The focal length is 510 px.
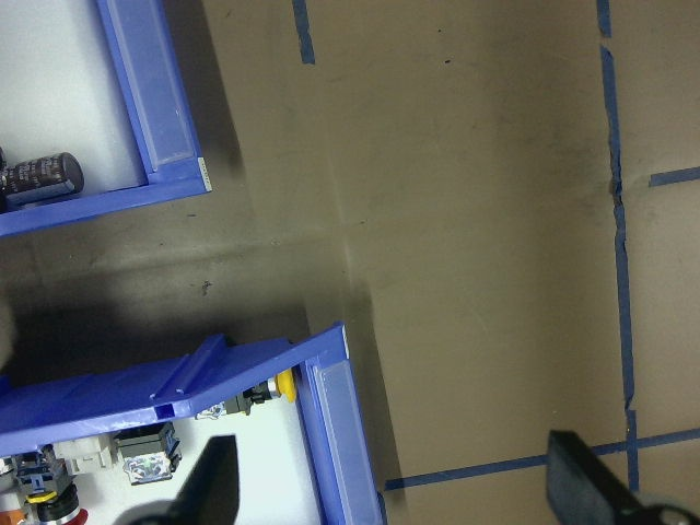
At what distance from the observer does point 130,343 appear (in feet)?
1.415

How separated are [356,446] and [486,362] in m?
0.138

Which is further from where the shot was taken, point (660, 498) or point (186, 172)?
point (660, 498)

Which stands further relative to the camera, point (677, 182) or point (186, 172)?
point (677, 182)

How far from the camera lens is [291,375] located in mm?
385

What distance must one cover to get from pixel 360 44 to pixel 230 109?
11.6 cm

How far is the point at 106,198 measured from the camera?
32.3 cm

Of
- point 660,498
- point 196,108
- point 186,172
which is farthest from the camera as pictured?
point 660,498

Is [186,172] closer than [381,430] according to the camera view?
Yes

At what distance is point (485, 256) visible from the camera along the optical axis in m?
0.430

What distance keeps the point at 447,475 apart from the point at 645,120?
13.82 inches

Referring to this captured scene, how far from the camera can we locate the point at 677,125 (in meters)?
0.418

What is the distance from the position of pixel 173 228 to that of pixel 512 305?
294mm

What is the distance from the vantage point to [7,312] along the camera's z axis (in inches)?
16.66

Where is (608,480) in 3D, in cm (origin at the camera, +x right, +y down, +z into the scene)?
(5.9, 5.0, 11.6)

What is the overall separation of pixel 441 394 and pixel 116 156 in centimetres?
33.4

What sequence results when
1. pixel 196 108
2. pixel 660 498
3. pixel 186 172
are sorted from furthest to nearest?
pixel 660 498 → pixel 196 108 → pixel 186 172

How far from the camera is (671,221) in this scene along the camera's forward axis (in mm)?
431

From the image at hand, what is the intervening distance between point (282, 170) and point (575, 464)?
0.333m

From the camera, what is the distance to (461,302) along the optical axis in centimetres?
43.6

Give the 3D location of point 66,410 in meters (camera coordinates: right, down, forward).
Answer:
(-0.186, 0.096, 0.326)

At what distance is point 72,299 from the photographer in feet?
1.389

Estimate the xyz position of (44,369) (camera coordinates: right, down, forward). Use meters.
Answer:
(-0.266, 0.092, 0.432)
